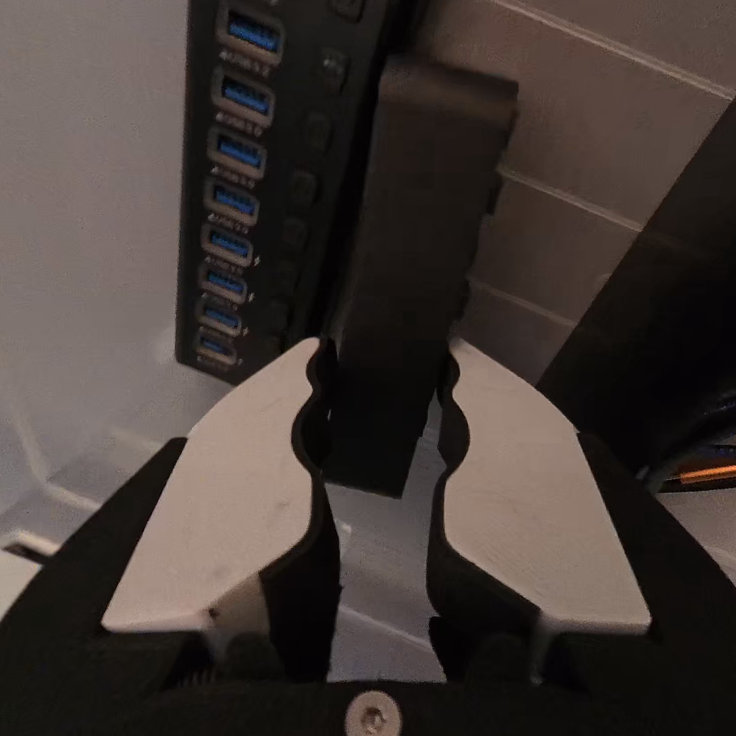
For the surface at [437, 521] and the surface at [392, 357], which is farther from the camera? the surface at [392, 357]
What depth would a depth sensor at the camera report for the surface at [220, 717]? 0.050 metres
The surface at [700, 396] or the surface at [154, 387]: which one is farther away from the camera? the surface at [154, 387]
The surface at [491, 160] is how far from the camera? 0.094 metres
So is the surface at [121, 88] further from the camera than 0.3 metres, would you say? no
